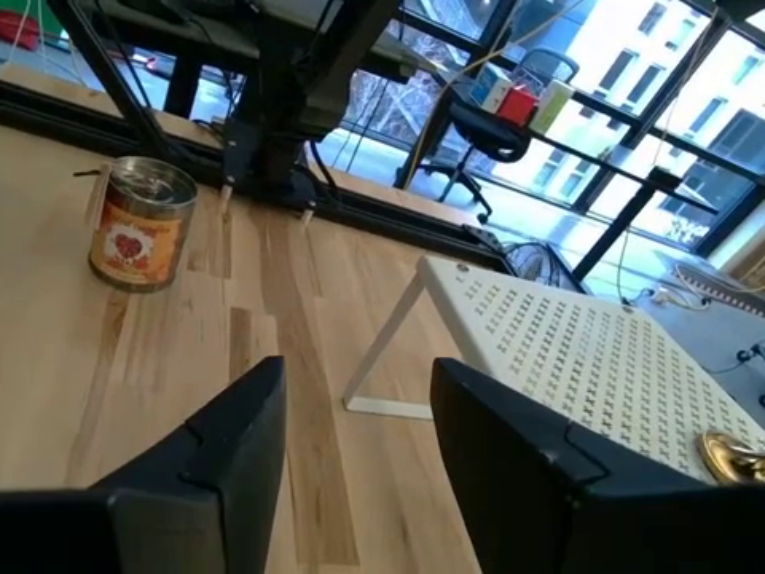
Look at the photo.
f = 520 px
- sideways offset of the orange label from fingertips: Left 16.0 cm
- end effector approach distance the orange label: 30.4 cm
